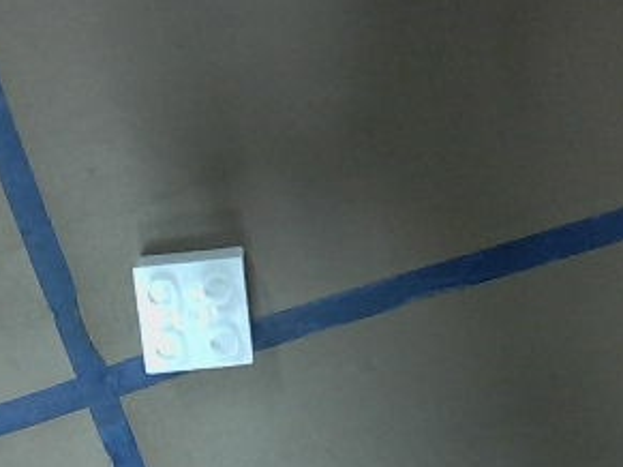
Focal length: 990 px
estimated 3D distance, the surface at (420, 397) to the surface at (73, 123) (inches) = 5.3
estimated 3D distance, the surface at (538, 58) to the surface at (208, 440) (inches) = 6.0
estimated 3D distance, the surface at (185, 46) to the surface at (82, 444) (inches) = 5.0
